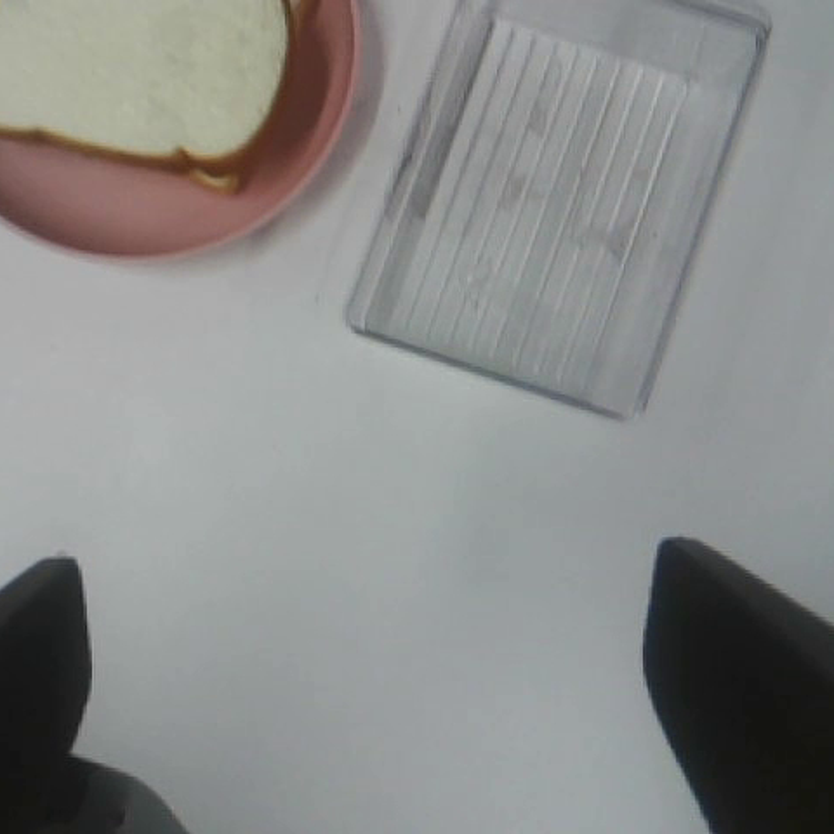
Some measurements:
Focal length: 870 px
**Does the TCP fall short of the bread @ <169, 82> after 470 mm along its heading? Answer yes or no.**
no

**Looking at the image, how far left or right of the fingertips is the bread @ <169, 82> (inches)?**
2.9 in left

